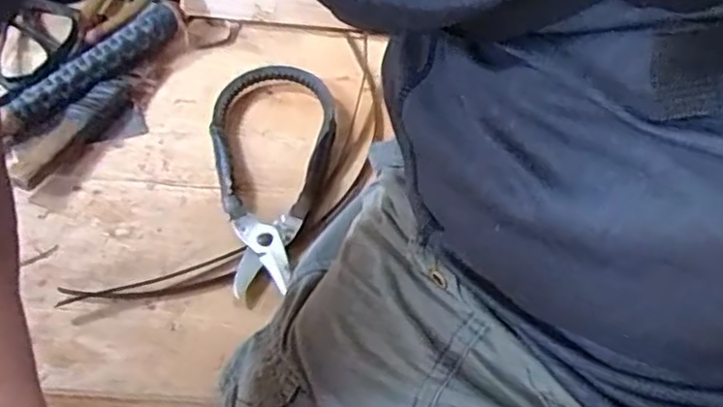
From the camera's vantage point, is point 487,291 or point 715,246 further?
point 487,291

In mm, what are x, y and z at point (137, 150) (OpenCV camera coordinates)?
(-177, -42, 529)

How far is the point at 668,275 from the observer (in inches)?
7.99

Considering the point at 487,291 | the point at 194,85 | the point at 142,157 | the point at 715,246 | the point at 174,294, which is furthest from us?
the point at 194,85

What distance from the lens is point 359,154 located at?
54.1 centimetres

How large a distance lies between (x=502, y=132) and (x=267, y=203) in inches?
11.64

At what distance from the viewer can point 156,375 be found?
1.365 ft

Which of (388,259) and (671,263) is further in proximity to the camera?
(388,259)

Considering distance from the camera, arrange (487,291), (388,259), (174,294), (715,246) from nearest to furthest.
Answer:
(715,246) < (487,291) < (388,259) < (174,294)

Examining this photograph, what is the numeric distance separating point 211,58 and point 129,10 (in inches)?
3.67

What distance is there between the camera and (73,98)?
1.753ft

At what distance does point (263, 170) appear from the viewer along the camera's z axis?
0.52 metres

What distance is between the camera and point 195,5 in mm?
626

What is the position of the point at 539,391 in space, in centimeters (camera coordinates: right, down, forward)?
(8.2, 8.6, 30.7)

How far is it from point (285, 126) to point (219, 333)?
193 millimetres

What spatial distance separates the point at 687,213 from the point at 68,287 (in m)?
0.39

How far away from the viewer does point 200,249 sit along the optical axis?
47.7 cm

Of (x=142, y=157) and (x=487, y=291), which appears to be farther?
(x=142, y=157)

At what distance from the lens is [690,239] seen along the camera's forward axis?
19.8 centimetres

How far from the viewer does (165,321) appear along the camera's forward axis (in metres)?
0.44

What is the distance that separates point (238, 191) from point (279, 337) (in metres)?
0.17

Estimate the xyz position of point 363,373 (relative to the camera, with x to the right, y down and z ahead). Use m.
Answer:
(0.001, 0.080, 0.315)

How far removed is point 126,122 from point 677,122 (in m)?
0.46
